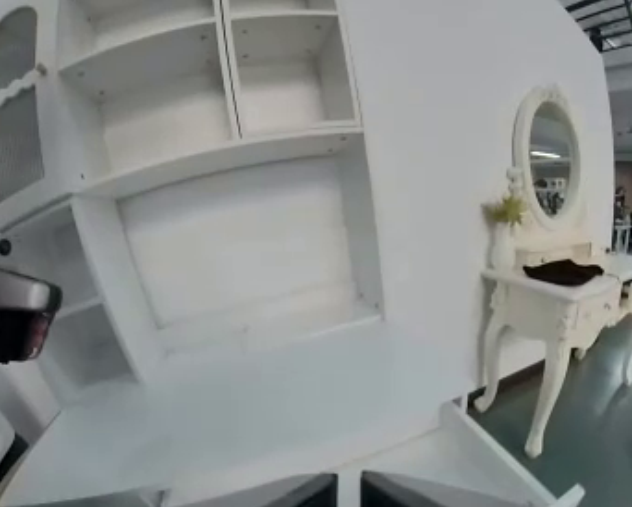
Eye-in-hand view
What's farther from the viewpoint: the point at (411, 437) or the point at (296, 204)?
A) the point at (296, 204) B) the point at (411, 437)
A

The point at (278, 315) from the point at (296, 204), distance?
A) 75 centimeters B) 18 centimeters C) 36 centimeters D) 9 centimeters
C

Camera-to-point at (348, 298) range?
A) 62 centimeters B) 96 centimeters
B

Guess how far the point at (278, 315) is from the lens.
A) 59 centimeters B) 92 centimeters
B

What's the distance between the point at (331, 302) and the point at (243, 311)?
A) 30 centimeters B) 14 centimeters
A

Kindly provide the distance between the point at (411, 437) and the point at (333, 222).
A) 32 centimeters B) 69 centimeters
B

